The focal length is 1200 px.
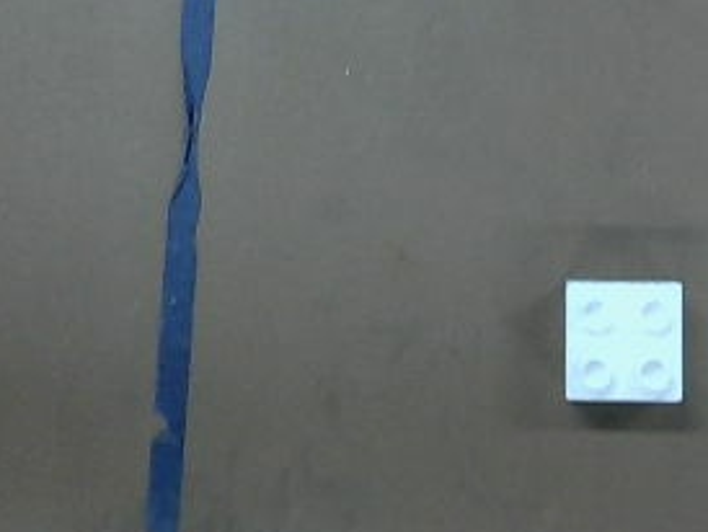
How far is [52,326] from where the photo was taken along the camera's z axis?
14.63 inches

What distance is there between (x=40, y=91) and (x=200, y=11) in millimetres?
54

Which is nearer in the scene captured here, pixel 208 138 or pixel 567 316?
pixel 567 316

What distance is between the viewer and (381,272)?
355 millimetres

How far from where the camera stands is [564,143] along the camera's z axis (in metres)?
0.345

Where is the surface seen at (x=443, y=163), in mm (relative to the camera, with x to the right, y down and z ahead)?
(26, -30, 351)

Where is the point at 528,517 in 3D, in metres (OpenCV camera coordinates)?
(0.050, 0.072, 0.350)

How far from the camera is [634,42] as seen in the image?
0.341 metres

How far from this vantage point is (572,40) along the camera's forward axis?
1.128 ft

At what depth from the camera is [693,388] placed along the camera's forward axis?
0.341 metres

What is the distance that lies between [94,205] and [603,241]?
152 mm

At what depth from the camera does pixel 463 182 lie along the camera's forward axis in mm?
350

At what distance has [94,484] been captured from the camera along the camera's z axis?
37.1 centimetres

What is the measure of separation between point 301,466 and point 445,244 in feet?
0.253

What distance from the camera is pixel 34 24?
1.215 ft

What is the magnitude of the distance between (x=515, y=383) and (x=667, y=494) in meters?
0.053

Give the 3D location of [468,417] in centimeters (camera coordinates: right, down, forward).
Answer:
(3.3, 4.4, 35.2)

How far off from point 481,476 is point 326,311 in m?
0.066

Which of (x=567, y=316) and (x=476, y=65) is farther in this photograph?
(x=476, y=65)

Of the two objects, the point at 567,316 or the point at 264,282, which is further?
the point at 264,282
